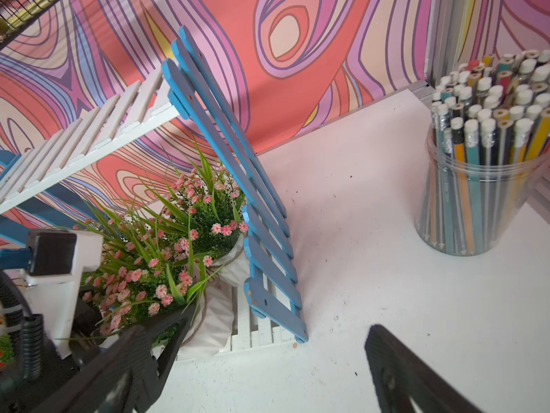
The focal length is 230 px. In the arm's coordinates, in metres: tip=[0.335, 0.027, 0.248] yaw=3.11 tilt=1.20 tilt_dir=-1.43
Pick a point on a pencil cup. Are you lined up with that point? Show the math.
Pencil cup: at (474, 197)
Where the gripper would land if it went straight down: (342, 390)
Error right in the picture ≈ 0.157 m
Error up in the picture ≈ 0.119 m
Picture right, in the arm's axes = (cos(yaw), sin(yaw)) = (cos(3.11), sin(3.11)) = (-1.000, 0.032)
Picture up, in the arm's axes = (-sin(yaw), cos(yaw)) = (-0.032, -1.000)
Move = error right · picture right + error up · picture up = 0.157 · (-1.000, 0.032) + 0.119 · (-0.032, -1.000) = (-0.161, -0.114) m
Target = tip + move = (0.335, 0.027) + (-0.161, -0.114) = (0.174, -0.087) m
Length of the move = √((-0.161)² + (-0.114)²) = 0.197 m
Lined up (within 0.02 m)? 0.197 ≥ 0.02, so no
